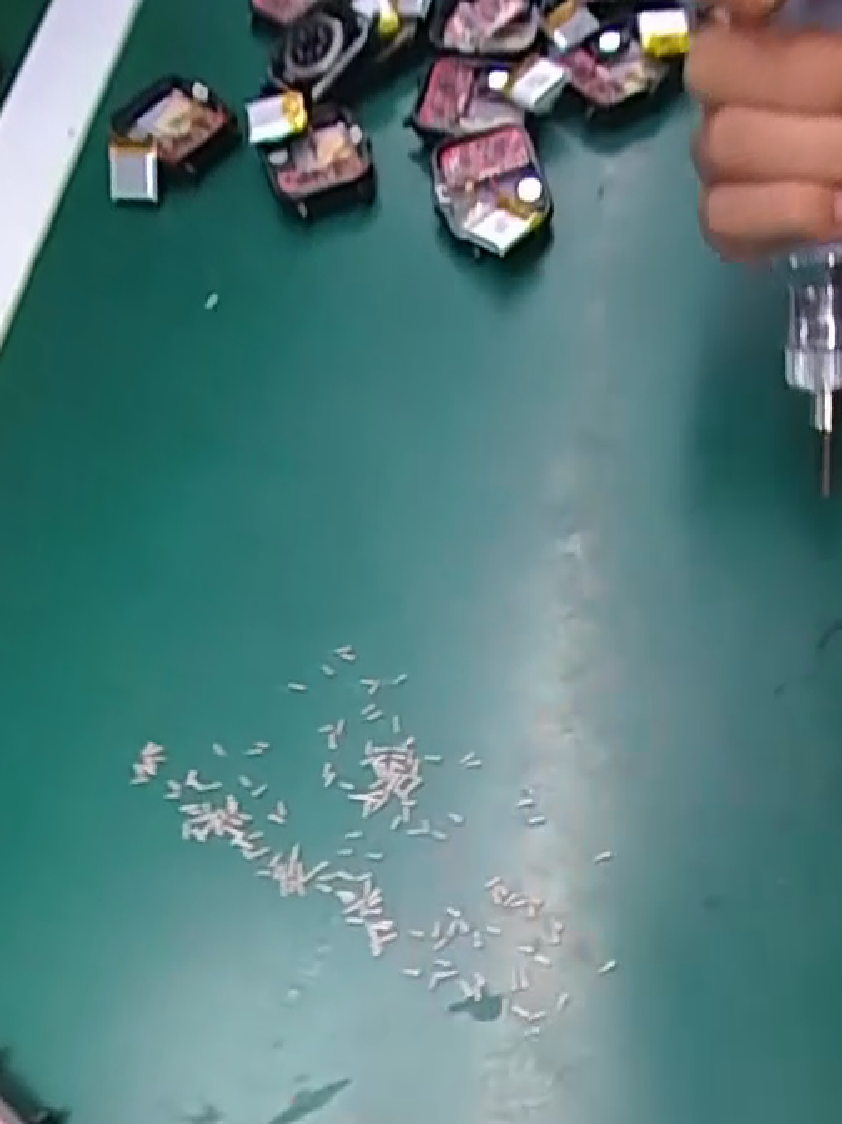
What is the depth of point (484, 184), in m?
0.366
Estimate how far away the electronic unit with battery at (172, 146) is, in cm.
40.0
